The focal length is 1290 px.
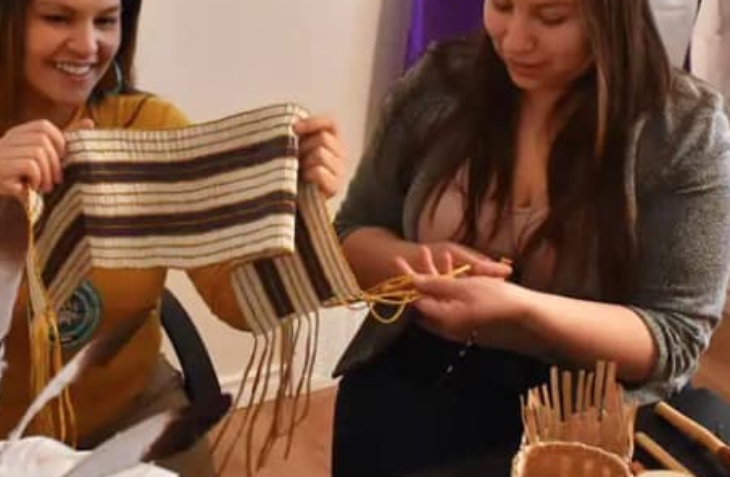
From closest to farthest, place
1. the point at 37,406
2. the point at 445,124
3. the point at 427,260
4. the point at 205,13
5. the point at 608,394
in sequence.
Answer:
the point at 37,406
the point at 608,394
the point at 427,260
the point at 445,124
the point at 205,13

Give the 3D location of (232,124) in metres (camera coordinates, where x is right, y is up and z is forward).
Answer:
(-0.13, 0.11, 1.23)

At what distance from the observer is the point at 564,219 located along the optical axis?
1.55 meters

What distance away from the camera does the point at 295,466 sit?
2.50m

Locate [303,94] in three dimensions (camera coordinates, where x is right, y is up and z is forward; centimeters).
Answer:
(-12, 28, 253)

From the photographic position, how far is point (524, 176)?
1.61 m

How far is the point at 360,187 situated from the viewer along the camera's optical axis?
1.77 m

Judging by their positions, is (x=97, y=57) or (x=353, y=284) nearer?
(x=353, y=284)

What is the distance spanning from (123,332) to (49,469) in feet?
1.01

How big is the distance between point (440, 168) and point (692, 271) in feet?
1.12

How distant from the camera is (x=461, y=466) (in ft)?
4.20

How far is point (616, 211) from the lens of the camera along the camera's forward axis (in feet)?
5.04

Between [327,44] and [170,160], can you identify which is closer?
[170,160]

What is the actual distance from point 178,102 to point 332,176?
120cm

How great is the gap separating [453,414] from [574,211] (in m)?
0.29

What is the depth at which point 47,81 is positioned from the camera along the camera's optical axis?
1503mm

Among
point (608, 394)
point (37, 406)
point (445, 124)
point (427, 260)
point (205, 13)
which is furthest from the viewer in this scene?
point (205, 13)

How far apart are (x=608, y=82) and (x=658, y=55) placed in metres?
0.08

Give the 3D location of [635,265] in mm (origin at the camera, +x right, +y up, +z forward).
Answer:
(325, -32, 1547)

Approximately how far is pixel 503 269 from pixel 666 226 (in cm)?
28

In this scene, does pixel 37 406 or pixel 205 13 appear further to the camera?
pixel 205 13

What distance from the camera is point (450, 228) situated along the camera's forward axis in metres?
1.63

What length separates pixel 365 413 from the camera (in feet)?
5.50
